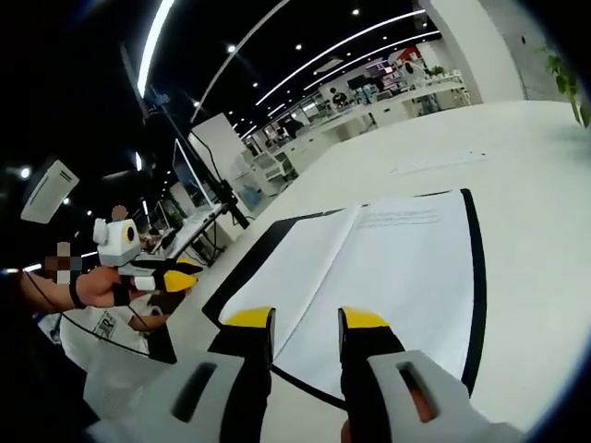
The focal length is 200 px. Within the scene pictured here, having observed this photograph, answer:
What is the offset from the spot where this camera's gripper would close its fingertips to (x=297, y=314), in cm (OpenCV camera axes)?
(-1.1, 5.0, 10.5)

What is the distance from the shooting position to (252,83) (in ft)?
12.727

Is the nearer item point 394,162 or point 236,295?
point 236,295

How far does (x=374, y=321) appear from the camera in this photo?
91 mm

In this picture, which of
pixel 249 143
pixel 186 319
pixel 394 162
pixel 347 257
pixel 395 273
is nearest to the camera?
pixel 395 273

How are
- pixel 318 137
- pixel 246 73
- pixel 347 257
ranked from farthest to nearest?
pixel 246 73, pixel 318 137, pixel 347 257

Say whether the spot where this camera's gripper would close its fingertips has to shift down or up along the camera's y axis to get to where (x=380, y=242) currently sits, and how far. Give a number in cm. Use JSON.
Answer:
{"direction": "up", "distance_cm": 3.9}

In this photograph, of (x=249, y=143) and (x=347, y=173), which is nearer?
(x=347, y=173)

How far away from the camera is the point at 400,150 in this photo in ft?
1.622

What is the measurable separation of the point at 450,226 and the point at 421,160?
0.260m

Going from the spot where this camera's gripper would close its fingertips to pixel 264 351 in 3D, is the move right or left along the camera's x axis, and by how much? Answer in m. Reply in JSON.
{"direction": "left", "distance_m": 0.020}

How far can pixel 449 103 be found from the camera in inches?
109.65

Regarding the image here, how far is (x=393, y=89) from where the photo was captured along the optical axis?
310.7 cm

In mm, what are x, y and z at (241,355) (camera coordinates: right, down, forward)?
(-24, 50, 60)

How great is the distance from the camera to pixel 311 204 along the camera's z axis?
0.524 metres

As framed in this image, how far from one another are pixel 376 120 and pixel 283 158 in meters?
1.779

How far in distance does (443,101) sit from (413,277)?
489.4 centimetres

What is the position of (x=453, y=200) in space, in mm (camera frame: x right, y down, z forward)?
(225, -38, 227)

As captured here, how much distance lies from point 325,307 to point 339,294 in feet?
0.075

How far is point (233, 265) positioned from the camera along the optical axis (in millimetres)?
484

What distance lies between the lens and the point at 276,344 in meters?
0.205

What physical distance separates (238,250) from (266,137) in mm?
5395

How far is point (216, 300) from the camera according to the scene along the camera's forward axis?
1.258 ft

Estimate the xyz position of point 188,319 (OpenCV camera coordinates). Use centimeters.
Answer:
(-27.7, 22.8, 37.5)

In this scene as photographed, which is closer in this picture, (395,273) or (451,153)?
(395,273)

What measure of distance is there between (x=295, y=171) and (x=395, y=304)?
120.96 inches

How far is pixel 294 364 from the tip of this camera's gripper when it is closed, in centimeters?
9.7
